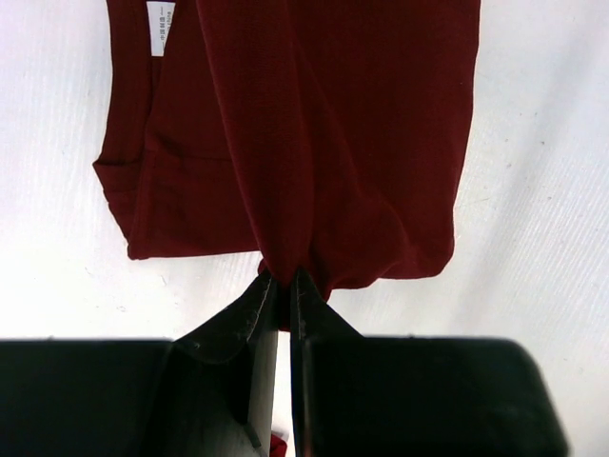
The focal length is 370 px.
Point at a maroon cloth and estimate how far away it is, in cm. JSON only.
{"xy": [295, 130], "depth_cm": 15.3}
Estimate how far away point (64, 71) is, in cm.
23.7
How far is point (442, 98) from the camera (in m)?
0.23
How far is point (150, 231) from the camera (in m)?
0.25
